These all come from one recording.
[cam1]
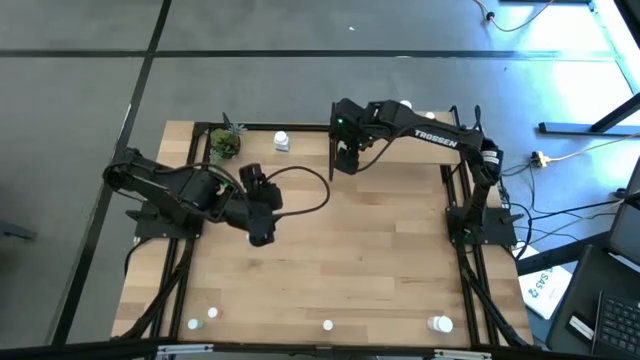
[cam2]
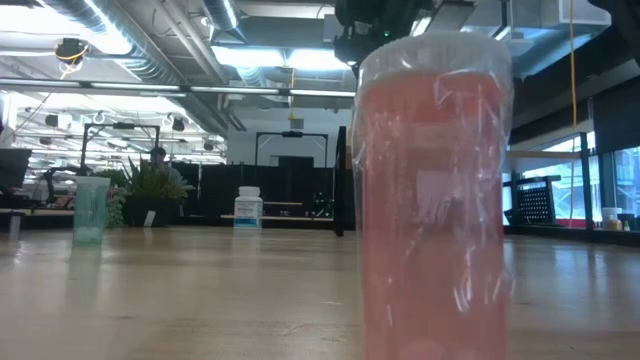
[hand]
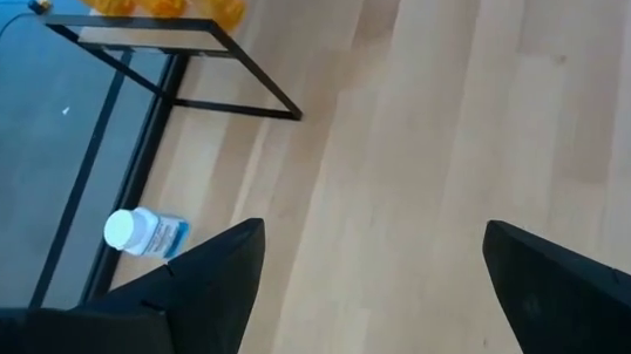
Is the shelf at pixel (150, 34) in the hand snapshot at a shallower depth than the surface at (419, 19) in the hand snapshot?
yep
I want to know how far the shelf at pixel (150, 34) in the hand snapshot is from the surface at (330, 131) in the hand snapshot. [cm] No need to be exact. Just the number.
21
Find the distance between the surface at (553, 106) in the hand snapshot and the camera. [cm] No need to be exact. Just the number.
36
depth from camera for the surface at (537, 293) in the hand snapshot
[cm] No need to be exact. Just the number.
8
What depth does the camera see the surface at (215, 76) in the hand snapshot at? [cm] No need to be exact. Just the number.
53
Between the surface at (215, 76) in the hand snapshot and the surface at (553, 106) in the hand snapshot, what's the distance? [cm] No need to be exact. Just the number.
42
